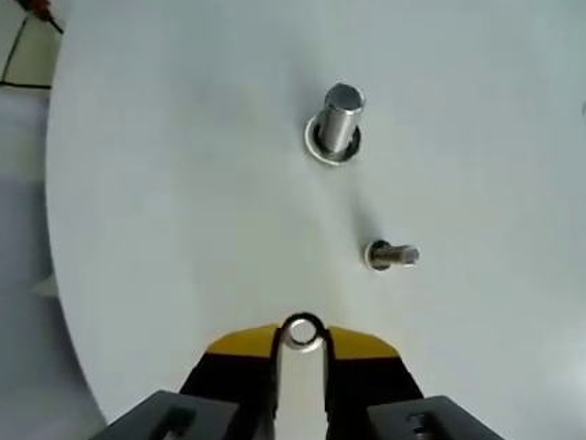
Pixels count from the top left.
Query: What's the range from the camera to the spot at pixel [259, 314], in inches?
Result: 7.0 inches.
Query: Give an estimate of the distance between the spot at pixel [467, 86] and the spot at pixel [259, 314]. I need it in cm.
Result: 24.0 centimetres.
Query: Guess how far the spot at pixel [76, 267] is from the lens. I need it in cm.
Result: 18.1 centimetres.
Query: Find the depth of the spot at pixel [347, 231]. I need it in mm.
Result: 183 millimetres.
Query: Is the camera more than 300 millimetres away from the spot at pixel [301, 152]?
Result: No.
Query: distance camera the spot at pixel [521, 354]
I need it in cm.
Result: 16.8 centimetres.
